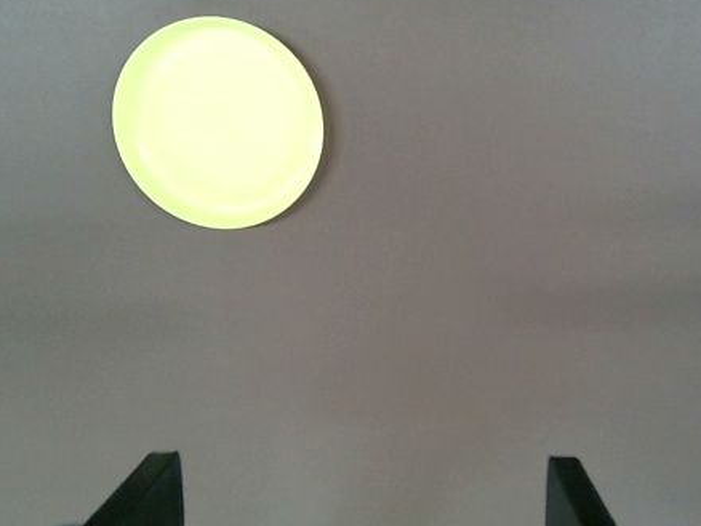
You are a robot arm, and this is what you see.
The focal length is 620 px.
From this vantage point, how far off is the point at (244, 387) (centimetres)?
65.0 centimetres

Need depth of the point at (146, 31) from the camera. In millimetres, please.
554 millimetres

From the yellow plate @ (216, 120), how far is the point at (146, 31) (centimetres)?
9.6 centimetres

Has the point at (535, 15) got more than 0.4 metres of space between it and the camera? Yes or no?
yes

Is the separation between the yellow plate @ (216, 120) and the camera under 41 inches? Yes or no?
yes

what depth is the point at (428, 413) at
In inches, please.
25.3 inches

